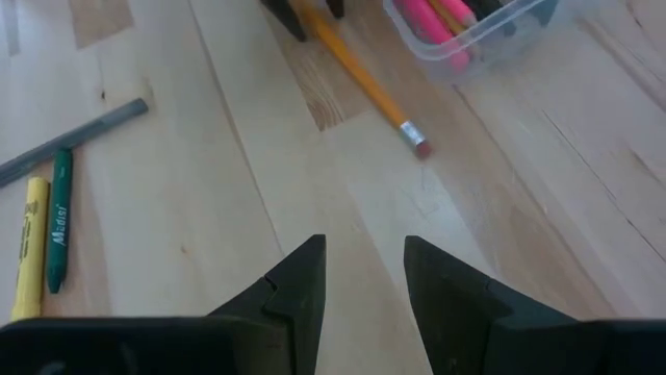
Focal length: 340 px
### If I poke the yellow marker at [26, 308] on its right side, will it slide toward the centre of the photo?
No

### Of the left or right border of the picture, which does the green marker at [60, 186] sit away from?
Right

